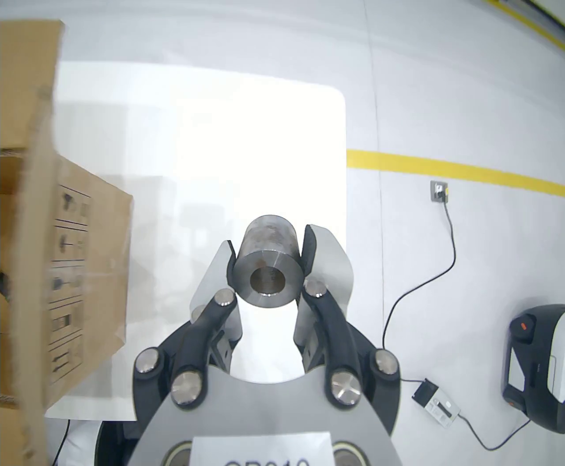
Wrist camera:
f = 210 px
Taking depth into account, the point at [149, 237] and the point at [376, 269] are 38.6in apart.
The range from the camera to the metal tube at pixel [269, 269] is 4.3in.
The point at [389, 28] is at a depth of 47.0in.
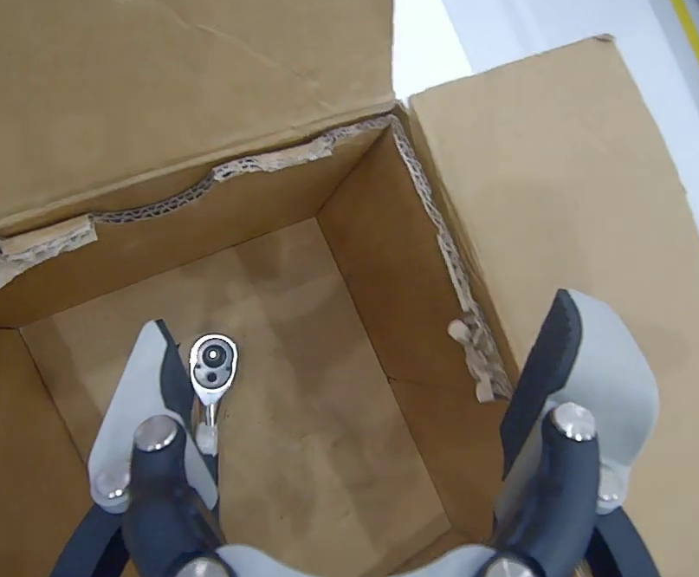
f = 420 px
Taking depth into account, the box at pixel [387, 315] and the ratchet at pixel [214, 362] are 4.7in apart.
The range from the camera to the point at [117, 19] is 5.1in.
The box at pixel [387, 315] is at a depth of 11.3in.
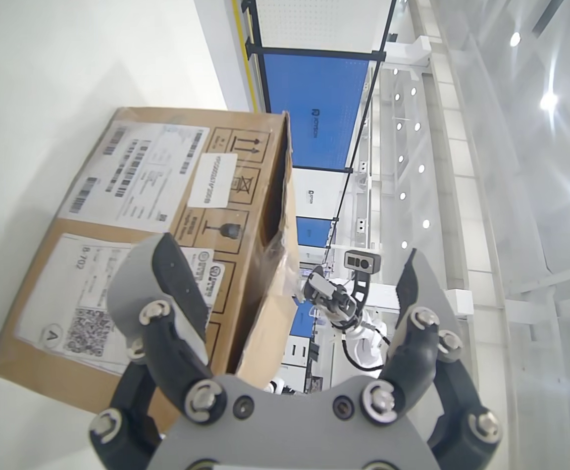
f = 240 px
Taking depth into account, the point at [485, 358] and the box at pixel [170, 203] are 222.6in apart.
The range from the camera to the box at pixel [170, 203] is 7.1in.
The point at [445, 259] is at a depth of 187.4in.
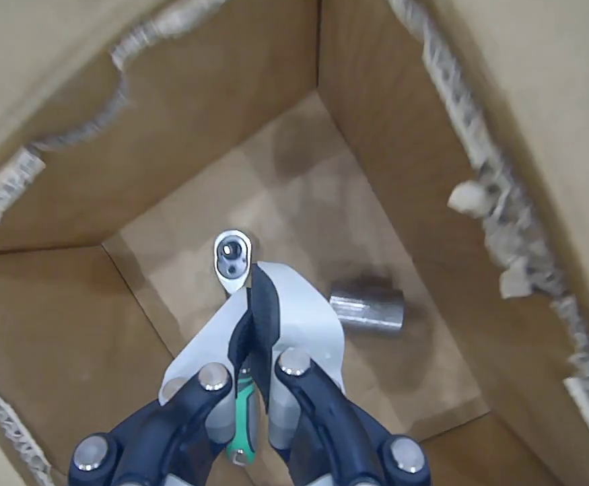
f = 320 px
Taking depth into account, the point at [439, 390] and the point at [261, 248] are 7.1in apart.
The range from the camera to the ratchet wrench at pixel [232, 255] is 9.5in.
The point at [285, 134] is at a depth of 9.8in.
